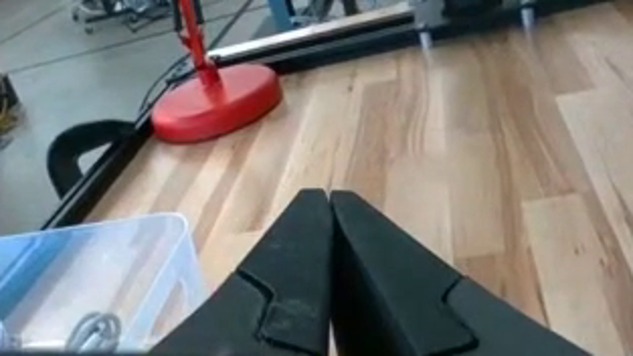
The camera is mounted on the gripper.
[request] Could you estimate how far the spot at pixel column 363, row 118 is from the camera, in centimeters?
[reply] Roughly 61.7 cm
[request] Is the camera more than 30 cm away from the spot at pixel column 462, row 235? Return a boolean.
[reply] True
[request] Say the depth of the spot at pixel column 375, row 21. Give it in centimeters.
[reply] Roughly 82.4 cm
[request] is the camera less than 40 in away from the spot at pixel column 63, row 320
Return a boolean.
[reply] True
